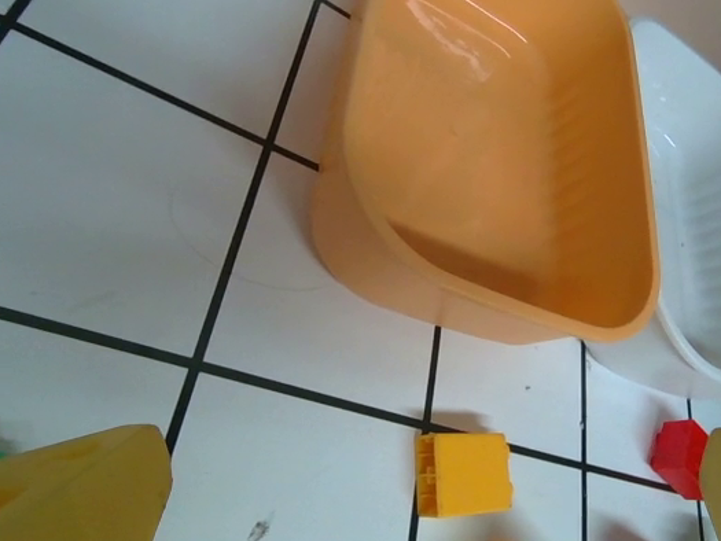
### In which direction, rightward or leftward from the camera, would a sideways sweep of the red sloped lego at column 679, row 445 bring it into contact with the yellow lego at column 462, row 468?
Leftward

### Which direction, as seen by the camera, would carry the yellow lego at column 462, row 468 toward the red sloped lego at column 679, row 445 rather than away from it: left or right?
Right

### A puck slides from the orange tub at column 482, row 201 horizontally toward the right border of the image. Will it go over the image's central vertical line?
No

